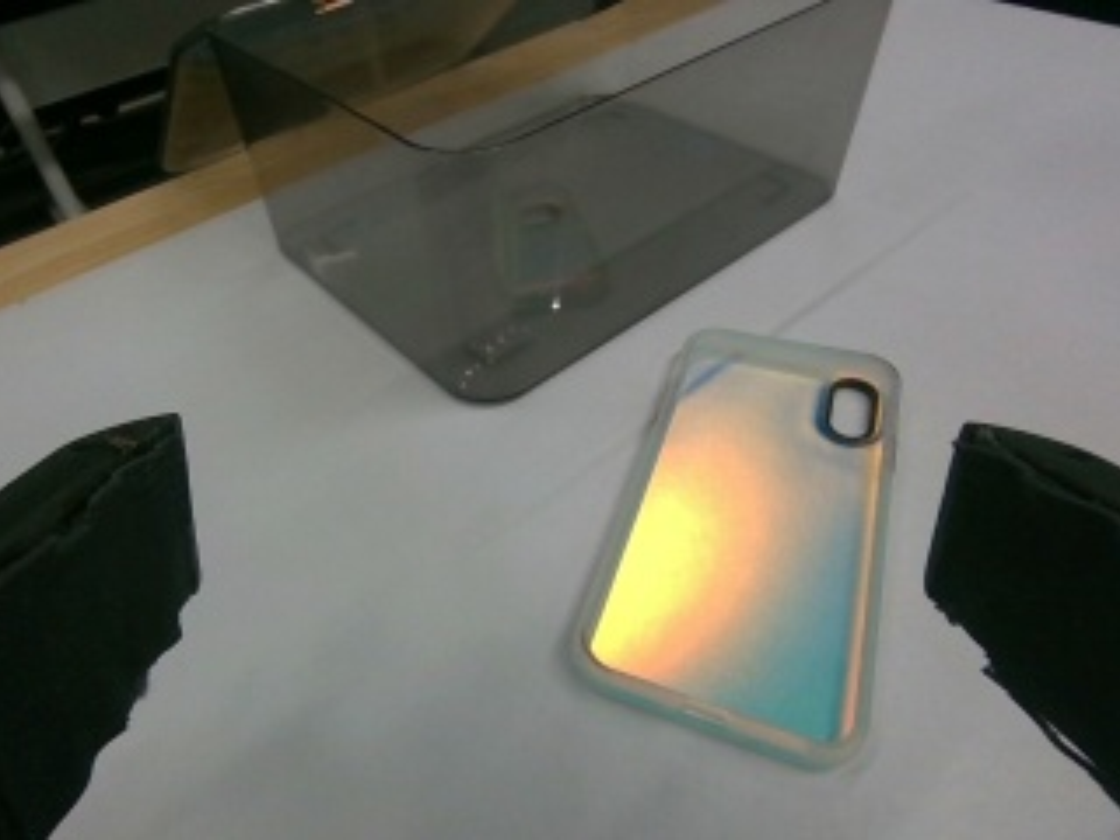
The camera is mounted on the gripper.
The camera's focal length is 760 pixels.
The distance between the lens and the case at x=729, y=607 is 0.214 m.
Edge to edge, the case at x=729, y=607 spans 0.078 m.
